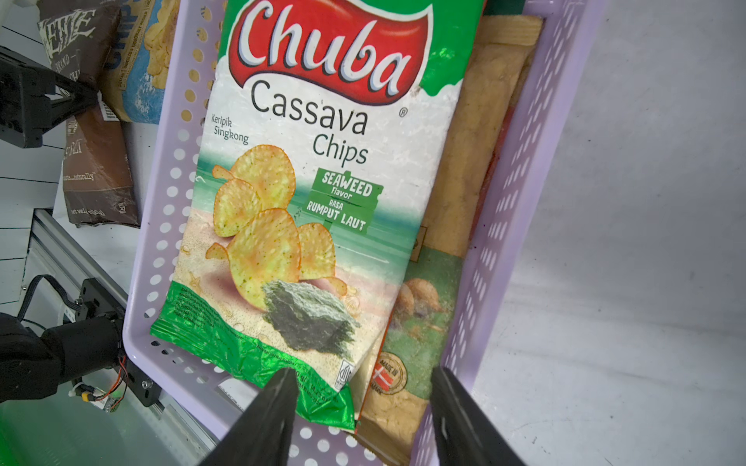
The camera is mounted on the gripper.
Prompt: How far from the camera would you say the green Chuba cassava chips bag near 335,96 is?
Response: Around 15.7cm.

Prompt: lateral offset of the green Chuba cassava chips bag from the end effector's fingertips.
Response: 1.8cm to the left.

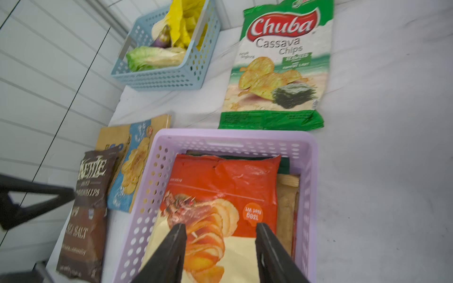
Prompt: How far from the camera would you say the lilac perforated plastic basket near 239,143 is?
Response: Around 23.4cm.

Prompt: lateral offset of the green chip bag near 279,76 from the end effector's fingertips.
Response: 10.9cm to the right.

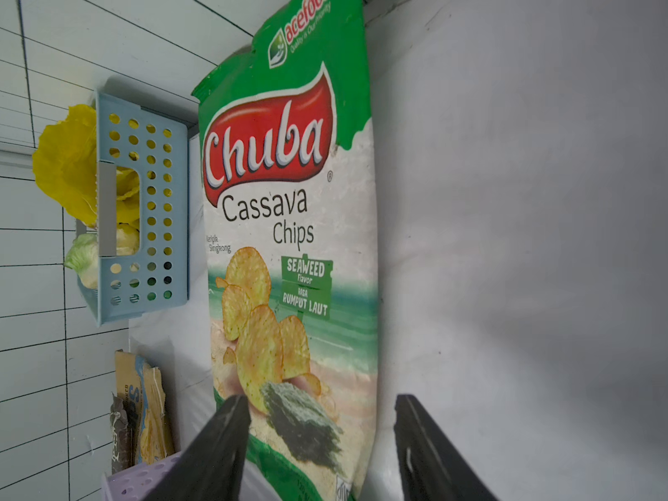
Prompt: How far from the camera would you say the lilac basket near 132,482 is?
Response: Around 24.6cm.

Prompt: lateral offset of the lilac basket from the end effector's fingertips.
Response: 16.7cm to the left.

